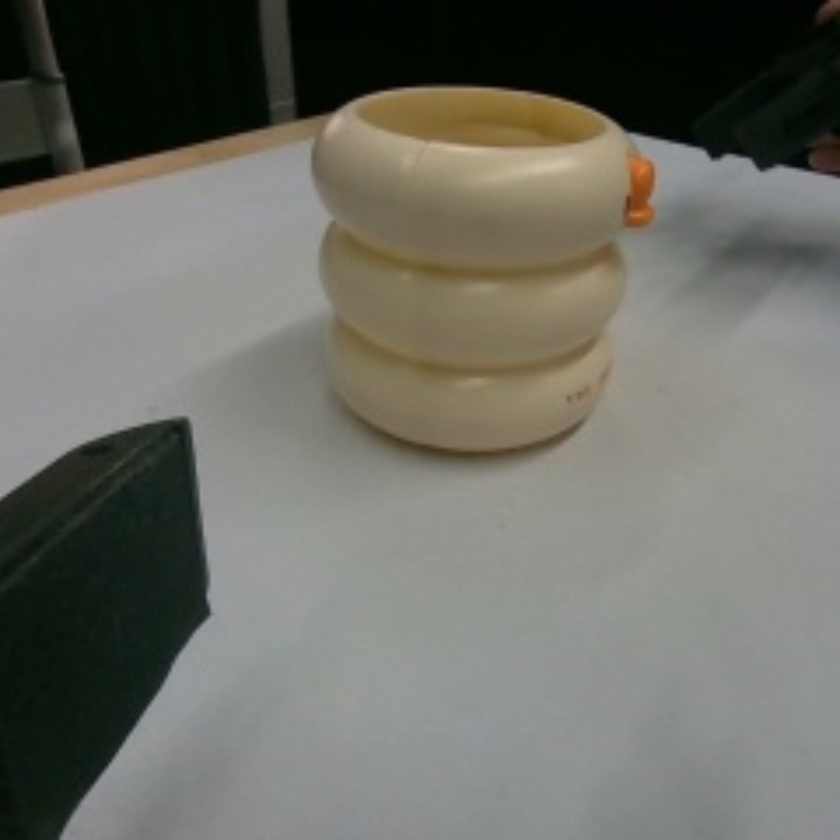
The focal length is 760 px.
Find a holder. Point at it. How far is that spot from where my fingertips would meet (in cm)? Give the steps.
Where the fingertips would meet: at (569, 470), depth ≈ 11.4 cm
Holder: at (470, 264), depth ≈ 21.4 cm
Ahead = object depth - fingertip depth = 21.4 - 11.4 = 10.0 cm
Right of the fingertips ≈ -1.9 cm
Down from the fingertips ≈ -5.1 cm
Distance = √(ahead² + right² + down²) = √(10.0² + (-1.9)² + (-5.1)²) = 11.4 cm
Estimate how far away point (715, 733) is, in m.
0.178
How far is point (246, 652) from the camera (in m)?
0.188
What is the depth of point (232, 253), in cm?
38.1
